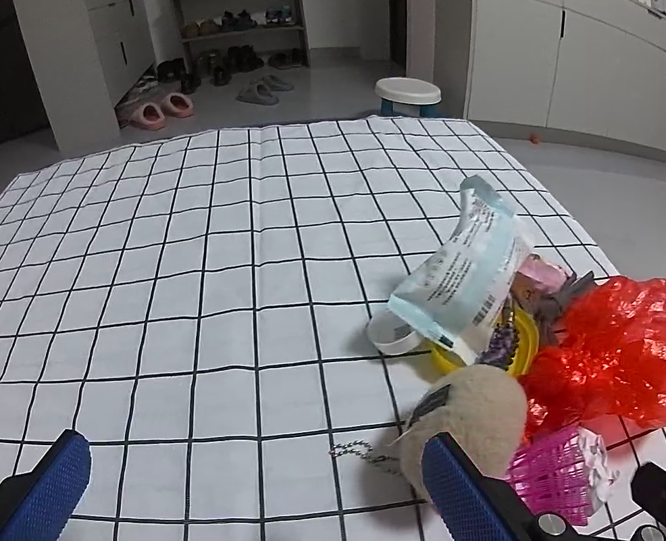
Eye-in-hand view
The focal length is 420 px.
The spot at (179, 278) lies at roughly 299 millimeters from the camera.
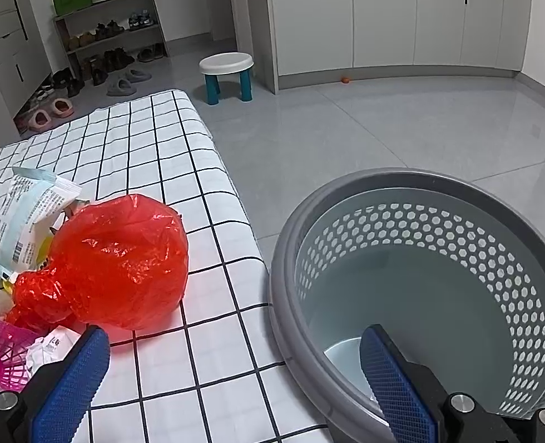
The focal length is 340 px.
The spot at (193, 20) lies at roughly 2515 millimeters from the camera.
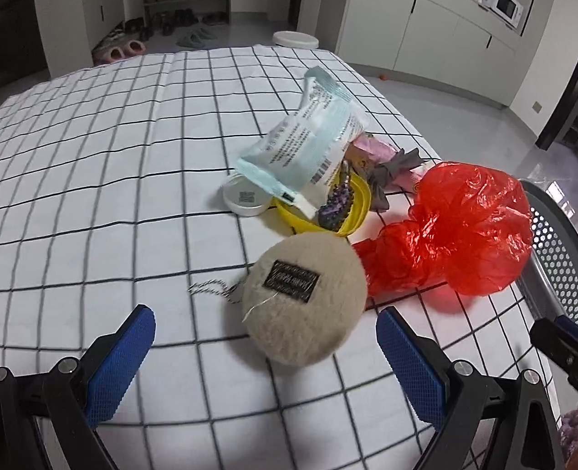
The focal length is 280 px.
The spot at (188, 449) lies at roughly 109 millimeters from the camera.
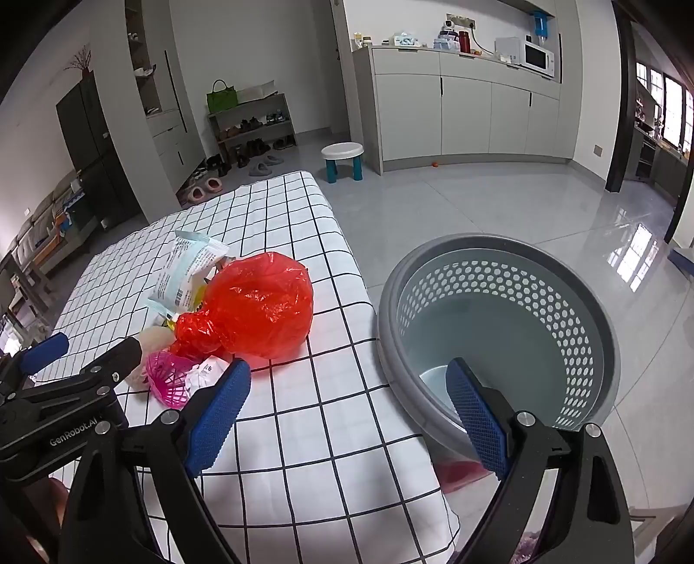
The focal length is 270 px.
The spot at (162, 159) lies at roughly 1423 millimeters from the camera.
